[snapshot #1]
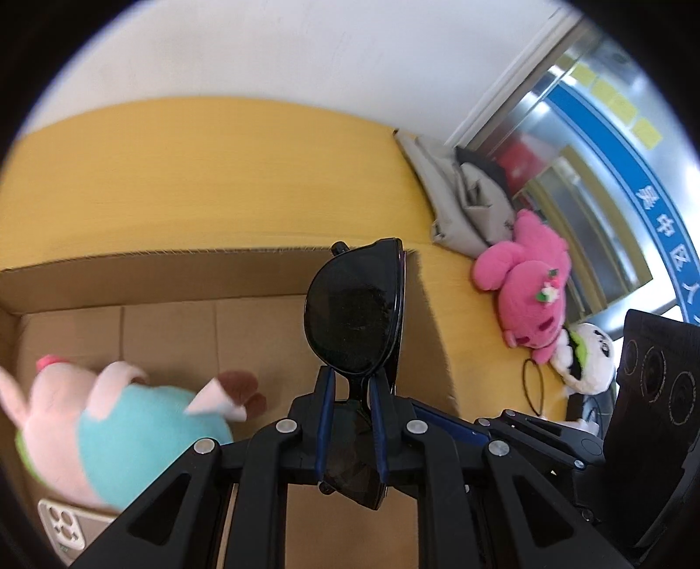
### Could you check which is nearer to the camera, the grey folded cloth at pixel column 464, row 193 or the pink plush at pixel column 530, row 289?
Looks like the pink plush.

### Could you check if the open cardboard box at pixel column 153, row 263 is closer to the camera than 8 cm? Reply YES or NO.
NO

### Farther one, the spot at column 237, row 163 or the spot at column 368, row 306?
The spot at column 237, row 163 is the farther one.

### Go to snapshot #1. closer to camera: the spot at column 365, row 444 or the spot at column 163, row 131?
It looks like the spot at column 365, row 444 is nearer.

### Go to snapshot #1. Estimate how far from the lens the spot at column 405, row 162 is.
Somewhere near 49.9 cm.

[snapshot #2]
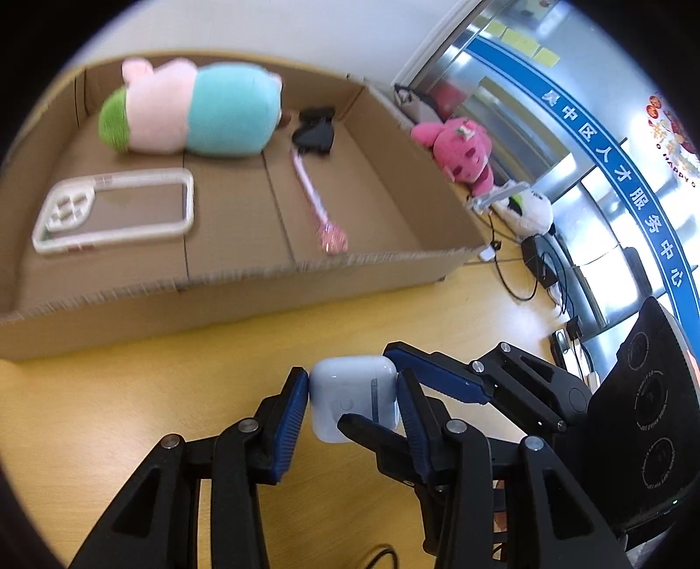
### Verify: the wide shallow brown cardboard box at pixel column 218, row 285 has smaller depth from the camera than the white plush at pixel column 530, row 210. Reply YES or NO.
YES

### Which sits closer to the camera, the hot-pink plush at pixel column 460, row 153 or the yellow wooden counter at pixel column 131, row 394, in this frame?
It's the yellow wooden counter.

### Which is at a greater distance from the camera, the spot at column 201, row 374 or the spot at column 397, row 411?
Farther: the spot at column 201, row 374

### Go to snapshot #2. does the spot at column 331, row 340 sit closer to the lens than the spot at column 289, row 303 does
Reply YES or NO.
NO

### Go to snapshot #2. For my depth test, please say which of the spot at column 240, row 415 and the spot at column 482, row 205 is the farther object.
The spot at column 482, row 205 is farther.

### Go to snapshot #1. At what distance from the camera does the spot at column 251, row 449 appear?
Its depth is about 6.5 cm.

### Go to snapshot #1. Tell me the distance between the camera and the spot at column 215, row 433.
11.8 cm, roughly.

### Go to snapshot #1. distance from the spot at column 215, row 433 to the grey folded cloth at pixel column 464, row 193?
I'd say 50.8 cm.

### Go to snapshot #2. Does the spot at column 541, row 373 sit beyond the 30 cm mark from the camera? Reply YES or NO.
NO

